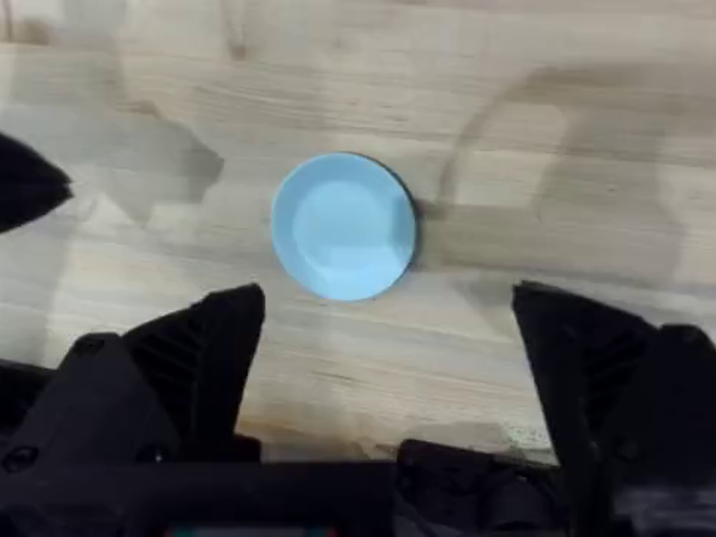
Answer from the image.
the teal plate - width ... 11cm
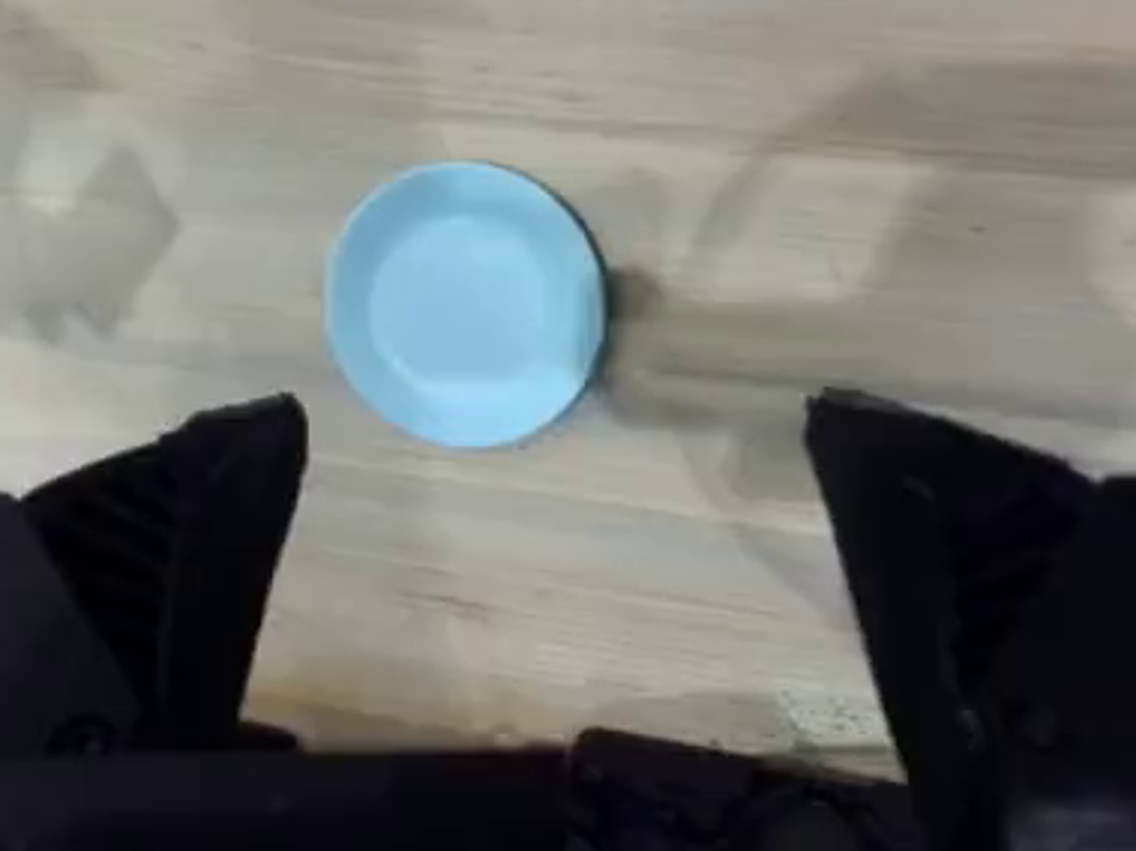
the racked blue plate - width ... 11cm
